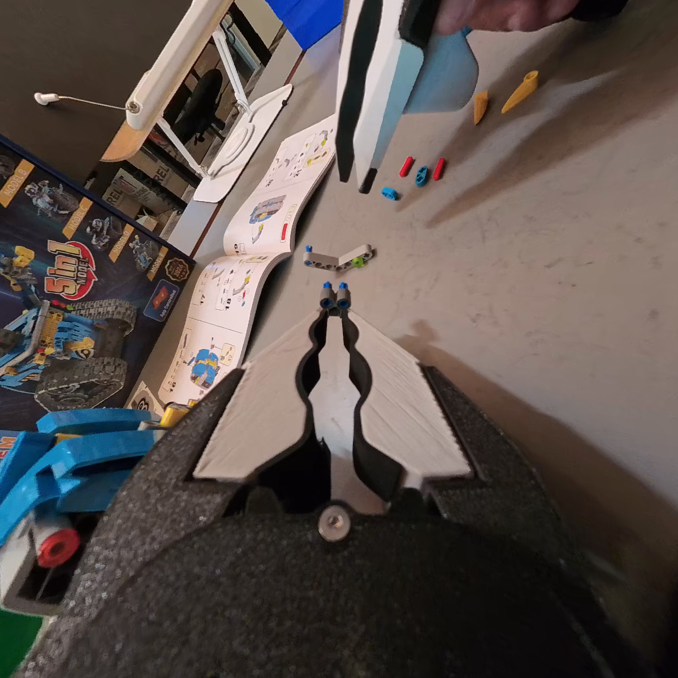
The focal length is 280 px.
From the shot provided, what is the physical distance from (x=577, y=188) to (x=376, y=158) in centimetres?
10.1

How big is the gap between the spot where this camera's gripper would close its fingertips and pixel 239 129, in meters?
0.52

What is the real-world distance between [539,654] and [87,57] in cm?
54.5

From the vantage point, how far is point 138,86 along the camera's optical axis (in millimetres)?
324

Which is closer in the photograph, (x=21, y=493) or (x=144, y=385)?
(x=21, y=493)

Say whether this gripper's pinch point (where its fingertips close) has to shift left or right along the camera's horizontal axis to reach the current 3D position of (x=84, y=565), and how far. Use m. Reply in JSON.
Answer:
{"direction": "left", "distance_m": 0.044}

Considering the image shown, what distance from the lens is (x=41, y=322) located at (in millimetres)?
295

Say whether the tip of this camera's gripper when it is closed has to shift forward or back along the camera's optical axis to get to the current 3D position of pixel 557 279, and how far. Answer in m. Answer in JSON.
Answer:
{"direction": "back", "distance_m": 0.023}

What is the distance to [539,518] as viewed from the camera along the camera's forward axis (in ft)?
0.18

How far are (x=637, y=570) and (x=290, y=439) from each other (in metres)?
0.11

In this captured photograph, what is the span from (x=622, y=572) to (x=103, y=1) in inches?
23.76

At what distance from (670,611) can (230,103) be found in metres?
3.72

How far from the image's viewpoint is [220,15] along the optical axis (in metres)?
0.36

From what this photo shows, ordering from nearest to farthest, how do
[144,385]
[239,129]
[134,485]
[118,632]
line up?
[118,632] < [134,485] < [144,385] < [239,129]

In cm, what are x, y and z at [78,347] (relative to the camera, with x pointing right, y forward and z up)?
(-29.5, 32.1, -0.9)

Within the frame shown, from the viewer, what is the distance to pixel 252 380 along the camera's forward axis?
89mm

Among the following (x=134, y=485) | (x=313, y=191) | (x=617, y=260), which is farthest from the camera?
(x=313, y=191)

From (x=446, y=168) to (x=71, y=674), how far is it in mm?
250

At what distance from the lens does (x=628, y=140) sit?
134 millimetres

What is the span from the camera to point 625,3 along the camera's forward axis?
0.515ft

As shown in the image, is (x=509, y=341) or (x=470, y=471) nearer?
(x=470, y=471)

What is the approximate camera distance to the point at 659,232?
114 millimetres

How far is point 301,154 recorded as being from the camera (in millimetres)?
335

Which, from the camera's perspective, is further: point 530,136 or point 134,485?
point 530,136

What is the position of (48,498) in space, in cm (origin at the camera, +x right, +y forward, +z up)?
(-8.2, 8.1, -4.5)

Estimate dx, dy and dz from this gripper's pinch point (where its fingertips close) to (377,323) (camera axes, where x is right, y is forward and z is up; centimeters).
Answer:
(2.4, 2.8, -0.5)

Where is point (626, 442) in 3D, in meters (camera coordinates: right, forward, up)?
(0.099, 0.098, -0.036)
